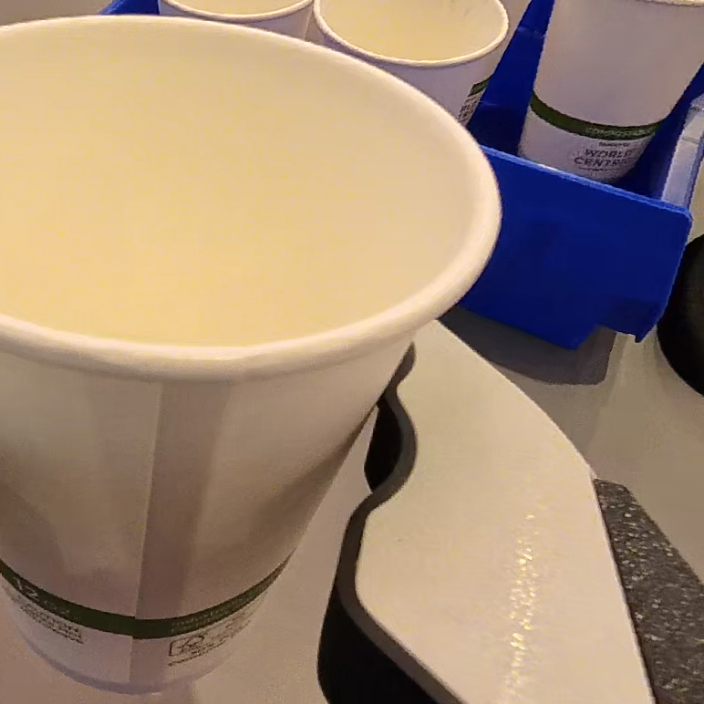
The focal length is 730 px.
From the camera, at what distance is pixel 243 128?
0.134 meters

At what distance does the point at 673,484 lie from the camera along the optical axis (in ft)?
1.211

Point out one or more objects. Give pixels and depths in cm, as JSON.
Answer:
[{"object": "white paper cup", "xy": [153, 305], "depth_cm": 14.9}, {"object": "blue bin", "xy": [589, 240], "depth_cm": 34.8}]

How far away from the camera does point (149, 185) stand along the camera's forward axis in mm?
137

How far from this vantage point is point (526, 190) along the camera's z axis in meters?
0.337

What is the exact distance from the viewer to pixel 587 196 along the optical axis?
0.332 m
